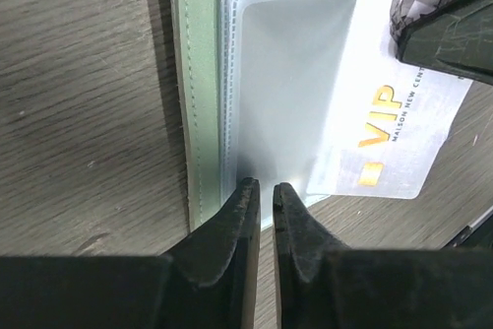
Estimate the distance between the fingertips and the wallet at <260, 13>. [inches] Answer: 2.3in.
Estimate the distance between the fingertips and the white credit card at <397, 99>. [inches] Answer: 2.5in.
